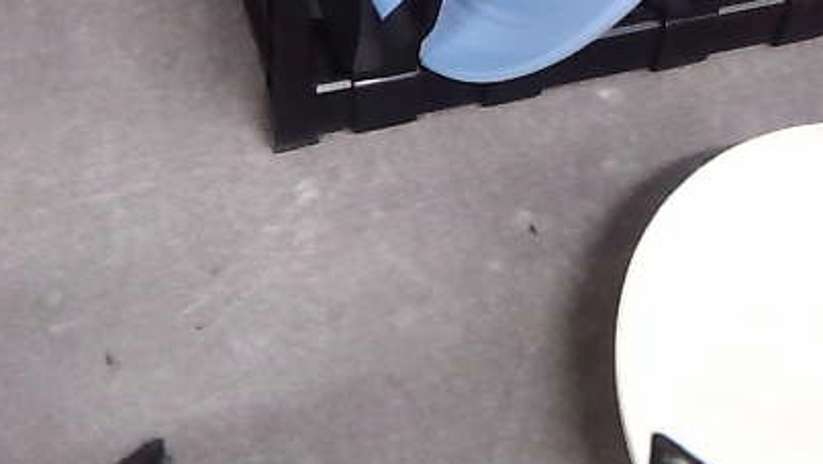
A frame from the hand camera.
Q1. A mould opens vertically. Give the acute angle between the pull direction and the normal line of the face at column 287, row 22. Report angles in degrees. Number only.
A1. 83

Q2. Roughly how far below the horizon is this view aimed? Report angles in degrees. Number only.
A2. 61

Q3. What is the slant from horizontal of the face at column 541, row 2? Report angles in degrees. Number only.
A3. 66

